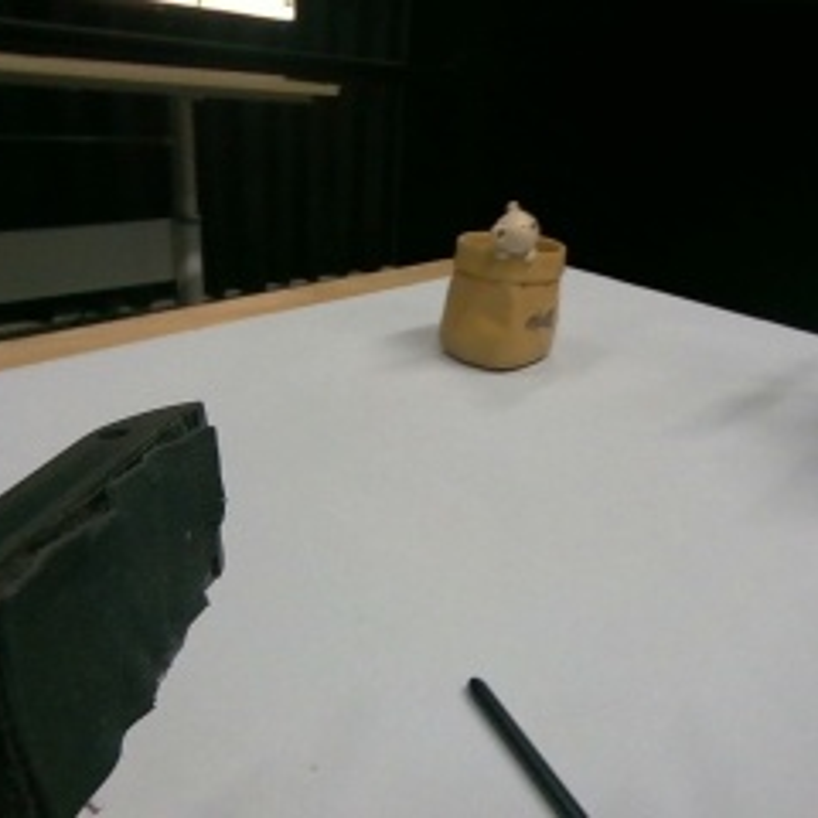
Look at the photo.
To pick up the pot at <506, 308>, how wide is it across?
Around 2.8 in, I'd say.
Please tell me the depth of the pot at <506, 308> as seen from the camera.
It's about 18.7 in away.
